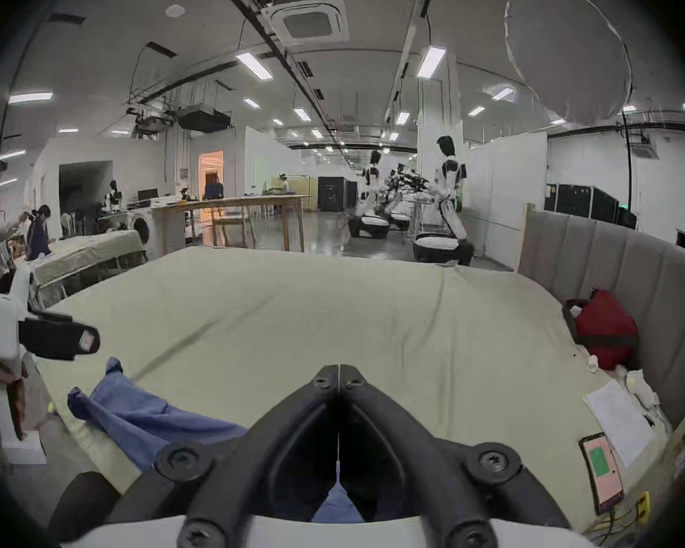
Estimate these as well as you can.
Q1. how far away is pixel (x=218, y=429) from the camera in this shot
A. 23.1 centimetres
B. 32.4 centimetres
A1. A. 23.1 centimetres

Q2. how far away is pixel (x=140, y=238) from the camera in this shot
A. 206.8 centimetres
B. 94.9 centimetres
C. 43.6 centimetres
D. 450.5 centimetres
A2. A. 206.8 centimetres

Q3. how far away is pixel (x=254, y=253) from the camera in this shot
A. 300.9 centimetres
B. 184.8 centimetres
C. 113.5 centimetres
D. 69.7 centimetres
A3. C. 113.5 centimetres

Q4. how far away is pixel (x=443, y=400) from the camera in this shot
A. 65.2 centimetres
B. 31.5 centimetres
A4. B. 31.5 centimetres

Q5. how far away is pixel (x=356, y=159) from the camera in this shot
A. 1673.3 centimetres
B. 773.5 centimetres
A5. B. 773.5 centimetres

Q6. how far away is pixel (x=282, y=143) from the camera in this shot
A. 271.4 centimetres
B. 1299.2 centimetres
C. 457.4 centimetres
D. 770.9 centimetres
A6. D. 770.9 centimetres

